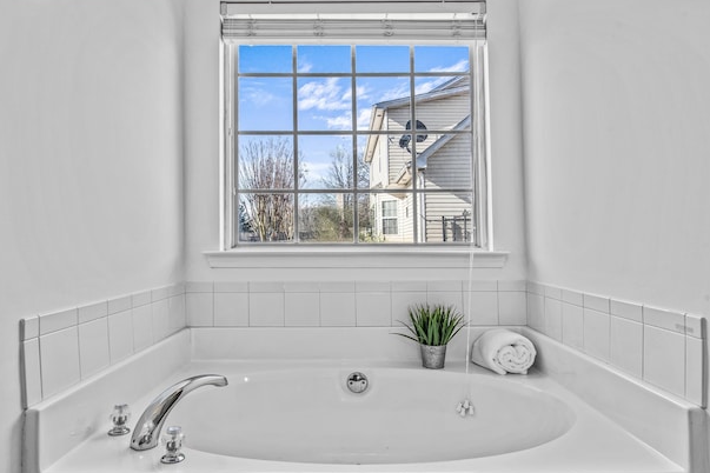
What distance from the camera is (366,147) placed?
7.42 feet

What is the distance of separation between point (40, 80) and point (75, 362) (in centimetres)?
70

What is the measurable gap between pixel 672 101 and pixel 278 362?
1.59 meters

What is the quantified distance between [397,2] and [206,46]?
32.9 inches

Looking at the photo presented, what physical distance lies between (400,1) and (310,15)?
39 cm

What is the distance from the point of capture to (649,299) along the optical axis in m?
1.25

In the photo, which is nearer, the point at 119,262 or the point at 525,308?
the point at 119,262

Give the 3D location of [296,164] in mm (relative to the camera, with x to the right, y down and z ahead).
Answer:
(-266, -326, 2250)

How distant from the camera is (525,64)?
81.7 inches

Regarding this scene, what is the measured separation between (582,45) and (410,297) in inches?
43.2

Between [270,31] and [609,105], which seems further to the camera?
[270,31]

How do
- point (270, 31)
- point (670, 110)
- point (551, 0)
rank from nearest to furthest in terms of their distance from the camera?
point (670, 110), point (551, 0), point (270, 31)

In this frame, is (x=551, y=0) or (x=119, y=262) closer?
(x=119, y=262)

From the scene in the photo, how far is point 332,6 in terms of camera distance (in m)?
2.14

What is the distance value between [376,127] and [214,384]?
4.60 feet

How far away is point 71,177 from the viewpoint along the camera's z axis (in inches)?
50.7

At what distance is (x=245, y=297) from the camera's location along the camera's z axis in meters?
2.07

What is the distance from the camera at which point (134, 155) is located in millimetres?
1654

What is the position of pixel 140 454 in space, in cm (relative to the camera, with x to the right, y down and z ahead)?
(-50, 50, 115)

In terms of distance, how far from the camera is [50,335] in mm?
1176

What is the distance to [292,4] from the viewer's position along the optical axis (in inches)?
84.9

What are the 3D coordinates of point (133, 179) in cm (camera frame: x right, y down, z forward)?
(-73, -19, 164)

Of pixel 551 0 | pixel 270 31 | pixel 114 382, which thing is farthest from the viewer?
pixel 270 31
